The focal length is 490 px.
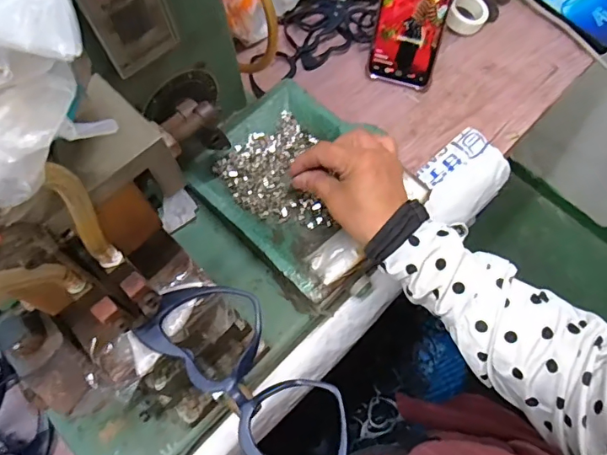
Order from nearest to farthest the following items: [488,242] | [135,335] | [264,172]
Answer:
[135,335]
[264,172]
[488,242]

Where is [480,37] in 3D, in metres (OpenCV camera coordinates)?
(0.230, -0.248, 0.615)

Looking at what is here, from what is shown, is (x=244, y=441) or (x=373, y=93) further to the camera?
(x=373, y=93)

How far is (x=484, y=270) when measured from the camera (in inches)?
14.96

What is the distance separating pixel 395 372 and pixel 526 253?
0.513 meters

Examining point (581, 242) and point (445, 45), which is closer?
point (445, 45)

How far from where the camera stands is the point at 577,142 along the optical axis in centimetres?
116.0

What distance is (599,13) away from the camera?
0.595m

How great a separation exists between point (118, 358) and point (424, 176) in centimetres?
36.0

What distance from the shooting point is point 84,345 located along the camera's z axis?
0.298 metres

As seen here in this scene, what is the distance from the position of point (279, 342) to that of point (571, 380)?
22.3 centimetres

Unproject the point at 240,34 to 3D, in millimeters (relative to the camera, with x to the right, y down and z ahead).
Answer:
(-75, -232, 581)

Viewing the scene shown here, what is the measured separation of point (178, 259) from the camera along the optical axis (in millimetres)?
310

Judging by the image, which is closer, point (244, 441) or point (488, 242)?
point (244, 441)

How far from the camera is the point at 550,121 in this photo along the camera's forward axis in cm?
118.2

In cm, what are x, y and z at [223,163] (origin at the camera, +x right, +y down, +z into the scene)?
(-7.6, -6.3, 47.4)

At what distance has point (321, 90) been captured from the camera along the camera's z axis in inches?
22.97

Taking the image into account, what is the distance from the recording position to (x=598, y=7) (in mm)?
602

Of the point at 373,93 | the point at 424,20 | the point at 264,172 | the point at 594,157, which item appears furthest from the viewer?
the point at 594,157

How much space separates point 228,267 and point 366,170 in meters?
0.161

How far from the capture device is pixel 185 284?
0.300 metres

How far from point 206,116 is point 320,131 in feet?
0.824

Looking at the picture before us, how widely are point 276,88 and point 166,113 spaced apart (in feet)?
0.454
